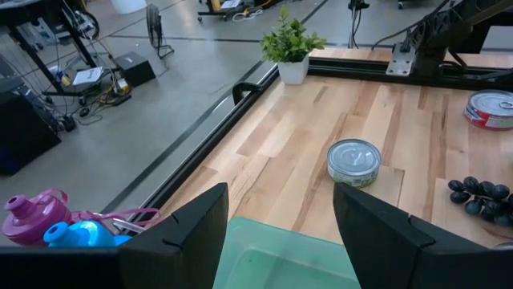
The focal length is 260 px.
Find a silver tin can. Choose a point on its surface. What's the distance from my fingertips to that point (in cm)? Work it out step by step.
Where the fingertips would meet: at (282, 192), depth ≈ 11.0 cm
Silver tin can: at (353, 153), depth ≈ 43.2 cm
Ahead = object depth - fingertip depth = 43.2 - 11.0 = 32.2 cm
Right of the fingertips ≈ 14.8 cm
Down from the fingertips ≈ -0.8 cm
Total distance = √(ahead² + right² + down²) = √(32.2² + 14.8² + (-0.8)²) = 35.4 cm
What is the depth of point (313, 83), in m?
0.683
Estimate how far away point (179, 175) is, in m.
0.491
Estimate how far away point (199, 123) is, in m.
2.184
